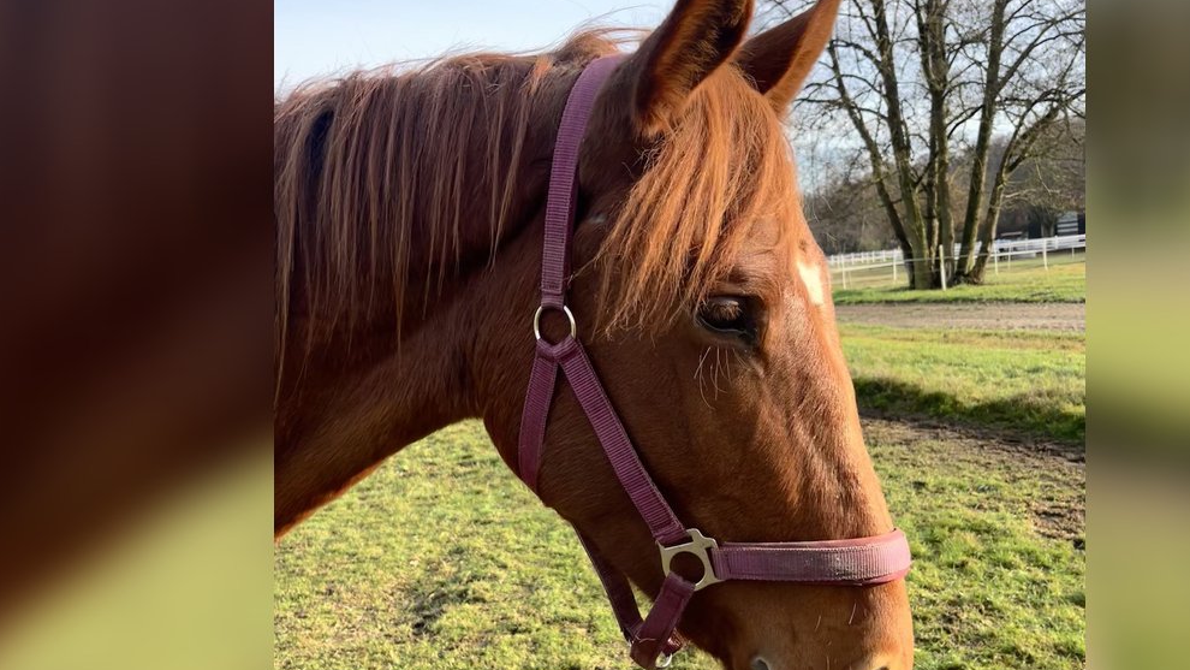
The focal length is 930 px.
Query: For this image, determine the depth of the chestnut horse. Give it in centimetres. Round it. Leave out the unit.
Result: 93
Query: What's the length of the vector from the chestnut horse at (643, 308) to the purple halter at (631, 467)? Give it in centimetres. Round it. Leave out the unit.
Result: 16
